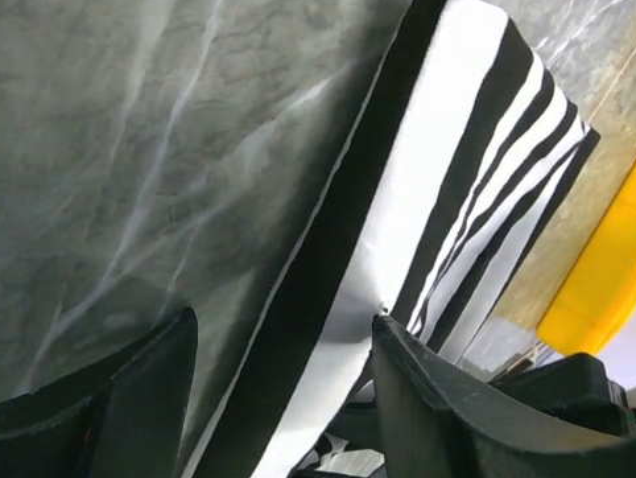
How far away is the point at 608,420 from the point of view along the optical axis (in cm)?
18.7

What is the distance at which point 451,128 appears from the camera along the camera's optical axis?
0.146m

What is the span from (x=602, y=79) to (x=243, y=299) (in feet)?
0.893

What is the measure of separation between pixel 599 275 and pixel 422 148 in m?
0.486

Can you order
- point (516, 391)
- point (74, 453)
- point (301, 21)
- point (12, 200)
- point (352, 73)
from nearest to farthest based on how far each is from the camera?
point (74, 453), point (12, 200), point (301, 21), point (352, 73), point (516, 391)

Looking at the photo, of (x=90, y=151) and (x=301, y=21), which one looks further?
(x=301, y=21)

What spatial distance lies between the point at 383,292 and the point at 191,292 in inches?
2.26

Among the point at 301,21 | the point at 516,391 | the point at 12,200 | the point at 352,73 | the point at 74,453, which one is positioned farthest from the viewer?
the point at 516,391

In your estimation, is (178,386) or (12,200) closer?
(12,200)

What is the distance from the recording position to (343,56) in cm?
14.4

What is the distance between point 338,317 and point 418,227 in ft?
0.119

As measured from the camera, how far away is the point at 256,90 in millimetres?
127

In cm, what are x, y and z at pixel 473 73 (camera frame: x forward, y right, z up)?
(14.1, 4.1, 4.4)

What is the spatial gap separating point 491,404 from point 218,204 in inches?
3.32

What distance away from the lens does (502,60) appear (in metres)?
0.147

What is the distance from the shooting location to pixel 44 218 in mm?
103

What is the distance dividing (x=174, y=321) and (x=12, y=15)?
0.248 feet

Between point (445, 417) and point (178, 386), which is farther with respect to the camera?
point (178, 386)

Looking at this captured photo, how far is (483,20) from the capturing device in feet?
0.442

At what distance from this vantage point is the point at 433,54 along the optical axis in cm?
12.9

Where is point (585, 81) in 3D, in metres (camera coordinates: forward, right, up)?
(0.297, 0.150, 0.089)

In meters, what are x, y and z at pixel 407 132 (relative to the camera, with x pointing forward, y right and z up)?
(0.135, 0.023, 0.027)

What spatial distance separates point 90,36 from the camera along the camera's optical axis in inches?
3.66
